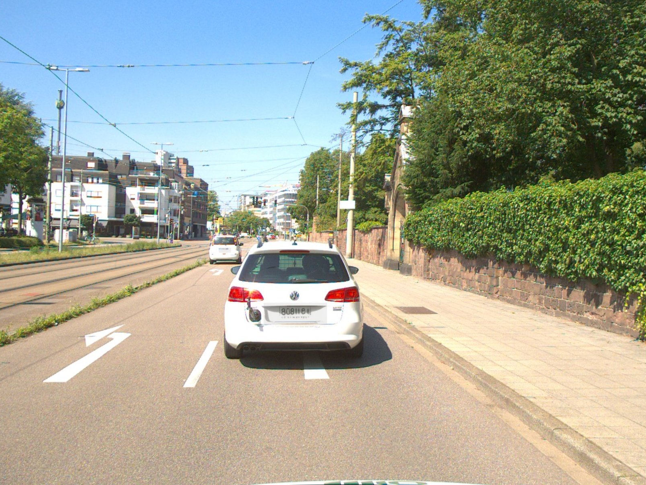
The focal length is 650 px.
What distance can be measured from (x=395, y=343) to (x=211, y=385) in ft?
11.1

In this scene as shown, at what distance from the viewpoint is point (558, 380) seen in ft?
21.1

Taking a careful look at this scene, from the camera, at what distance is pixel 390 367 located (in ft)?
25.2

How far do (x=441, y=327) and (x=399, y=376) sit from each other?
3521mm

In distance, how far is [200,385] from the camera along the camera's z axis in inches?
265

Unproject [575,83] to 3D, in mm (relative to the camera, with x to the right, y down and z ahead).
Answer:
(7835, -4716, 19999)

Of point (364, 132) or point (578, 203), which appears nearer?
point (578, 203)

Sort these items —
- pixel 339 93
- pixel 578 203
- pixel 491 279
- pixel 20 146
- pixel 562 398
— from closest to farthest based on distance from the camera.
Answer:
pixel 562 398, pixel 578 203, pixel 491 279, pixel 339 93, pixel 20 146

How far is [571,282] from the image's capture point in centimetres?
1165

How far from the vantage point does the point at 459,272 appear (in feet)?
61.1

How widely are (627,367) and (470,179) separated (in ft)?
56.7

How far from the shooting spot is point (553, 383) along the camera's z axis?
6315mm

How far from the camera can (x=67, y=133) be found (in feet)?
125

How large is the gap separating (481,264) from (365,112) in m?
14.6

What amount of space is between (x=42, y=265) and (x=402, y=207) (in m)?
15.5

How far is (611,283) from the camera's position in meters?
9.73

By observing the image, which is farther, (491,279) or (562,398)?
(491,279)

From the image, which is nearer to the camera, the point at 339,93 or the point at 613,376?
the point at 613,376

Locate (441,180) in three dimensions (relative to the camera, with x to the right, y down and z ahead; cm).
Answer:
(416, -205, 2271)

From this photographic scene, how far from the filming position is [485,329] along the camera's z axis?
9.91 meters

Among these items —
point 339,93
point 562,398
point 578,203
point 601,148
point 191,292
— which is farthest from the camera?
point 339,93

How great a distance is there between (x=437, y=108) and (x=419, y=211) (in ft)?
11.2

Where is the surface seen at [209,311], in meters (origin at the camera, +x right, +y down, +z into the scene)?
(-2.36, 1.37, 13.63)
